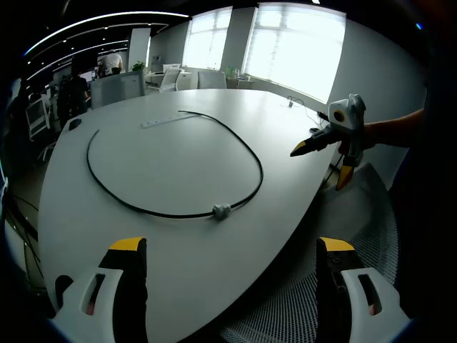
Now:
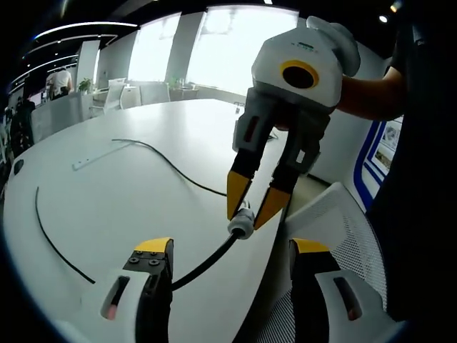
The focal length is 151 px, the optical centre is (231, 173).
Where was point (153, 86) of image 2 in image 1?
[209, 73]
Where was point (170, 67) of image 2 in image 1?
[225, 57]
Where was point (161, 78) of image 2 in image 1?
[216, 67]
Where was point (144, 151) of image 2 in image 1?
[210, 122]
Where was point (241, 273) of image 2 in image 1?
[282, 217]
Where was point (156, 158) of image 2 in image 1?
[221, 129]
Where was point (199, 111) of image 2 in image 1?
[256, 100]
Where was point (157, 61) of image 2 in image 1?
[212, 51]
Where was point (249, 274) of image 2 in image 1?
[288, 220]
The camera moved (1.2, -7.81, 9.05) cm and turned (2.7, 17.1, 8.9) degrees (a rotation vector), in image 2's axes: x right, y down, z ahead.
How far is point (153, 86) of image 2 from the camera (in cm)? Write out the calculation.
In image 1: (209, 73)
Lens distortion: too large to triangulate
Depth by eye ≈ 147.4 cm
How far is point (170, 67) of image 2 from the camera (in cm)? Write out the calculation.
In image 1: (225, 57)
Lens distortion: too large to triangulate
Depth by eye ≈ 256.1 cm
